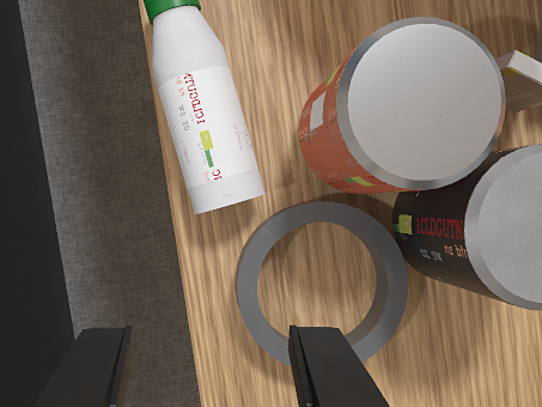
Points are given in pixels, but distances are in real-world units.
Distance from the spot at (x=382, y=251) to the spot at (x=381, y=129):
4.2 inches
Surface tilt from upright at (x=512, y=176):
90 deg
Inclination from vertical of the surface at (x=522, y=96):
0 deg
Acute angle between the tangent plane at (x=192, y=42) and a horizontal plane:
20 deg
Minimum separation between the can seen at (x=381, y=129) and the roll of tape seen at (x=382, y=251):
0.3 inches
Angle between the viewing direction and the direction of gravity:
7 deg
